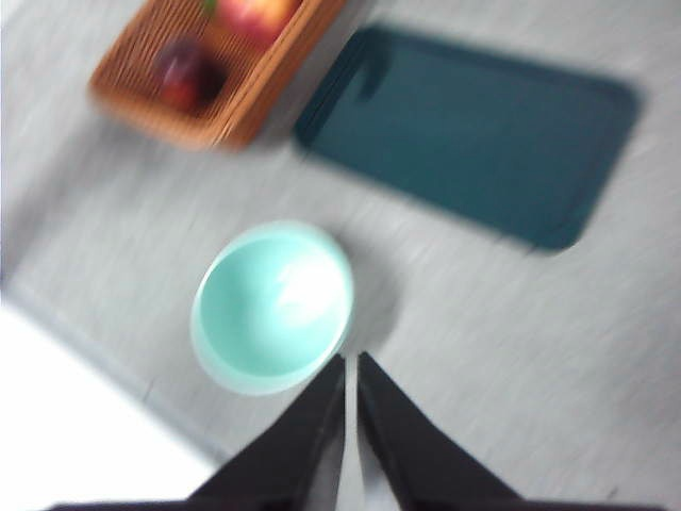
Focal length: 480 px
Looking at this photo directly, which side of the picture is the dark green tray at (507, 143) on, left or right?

right

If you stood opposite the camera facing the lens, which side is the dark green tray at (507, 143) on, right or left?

left

